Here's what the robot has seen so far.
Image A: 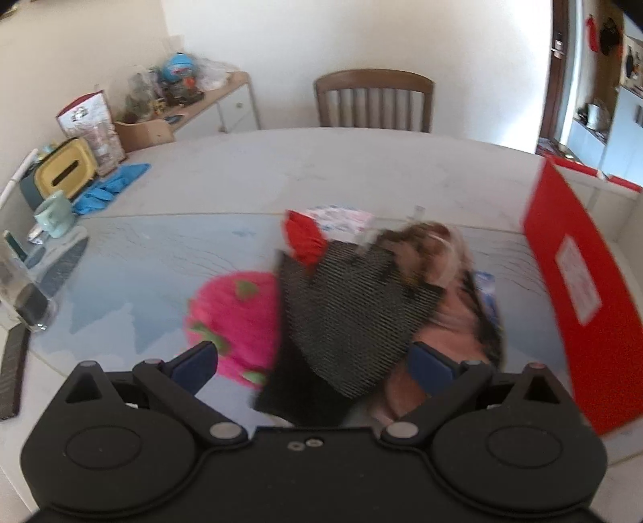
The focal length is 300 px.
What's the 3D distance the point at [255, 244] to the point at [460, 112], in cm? 106.6 cm
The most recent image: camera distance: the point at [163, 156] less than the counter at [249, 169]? no
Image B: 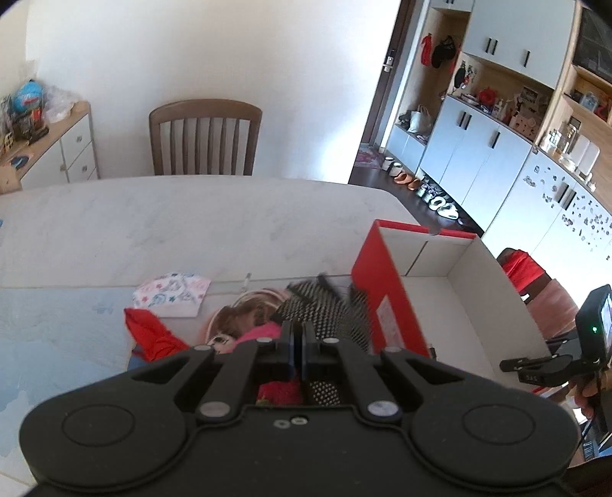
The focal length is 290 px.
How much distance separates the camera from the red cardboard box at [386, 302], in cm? 29.6 cm
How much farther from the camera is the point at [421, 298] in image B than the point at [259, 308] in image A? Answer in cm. 22.7 cm
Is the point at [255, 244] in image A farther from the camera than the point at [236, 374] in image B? yes
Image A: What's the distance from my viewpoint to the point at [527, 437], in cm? 4.6 cm
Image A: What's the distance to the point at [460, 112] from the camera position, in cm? 94.9 cm
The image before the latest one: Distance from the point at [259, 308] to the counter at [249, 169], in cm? 34.3 cm
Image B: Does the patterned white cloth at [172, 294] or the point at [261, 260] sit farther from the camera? the point at [261, 260]
